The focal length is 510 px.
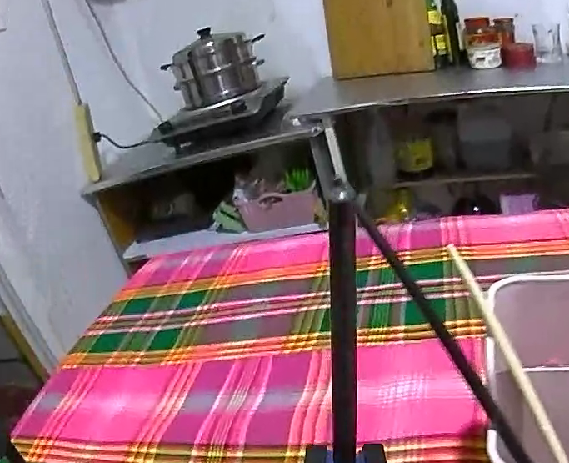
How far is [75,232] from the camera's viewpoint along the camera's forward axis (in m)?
1.446

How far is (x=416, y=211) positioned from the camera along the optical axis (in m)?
1.667

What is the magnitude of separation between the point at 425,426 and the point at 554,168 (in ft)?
4.273

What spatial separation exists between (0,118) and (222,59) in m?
0.623

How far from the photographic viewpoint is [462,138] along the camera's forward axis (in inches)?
58.32

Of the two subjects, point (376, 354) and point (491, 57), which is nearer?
point (376, 354)

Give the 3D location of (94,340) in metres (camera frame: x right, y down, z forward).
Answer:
(-0.233, 0.124, 0.585)

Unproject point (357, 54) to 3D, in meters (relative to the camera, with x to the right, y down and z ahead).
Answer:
(0.215, -0.561, 1.539)

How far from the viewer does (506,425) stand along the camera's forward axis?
0.187m

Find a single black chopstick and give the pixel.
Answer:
(341, 324)

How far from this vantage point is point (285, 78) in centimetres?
159.6

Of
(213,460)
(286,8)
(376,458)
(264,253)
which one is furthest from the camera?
(286,8)

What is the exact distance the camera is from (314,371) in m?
0.422

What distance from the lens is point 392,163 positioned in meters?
1.569

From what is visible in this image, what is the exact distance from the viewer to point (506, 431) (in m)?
0.186

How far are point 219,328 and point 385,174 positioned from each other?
3.786 feet

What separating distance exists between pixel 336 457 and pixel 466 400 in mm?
274

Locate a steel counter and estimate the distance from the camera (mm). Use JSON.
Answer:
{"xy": [516, 85], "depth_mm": 1099}

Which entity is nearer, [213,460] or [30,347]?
[213,460]
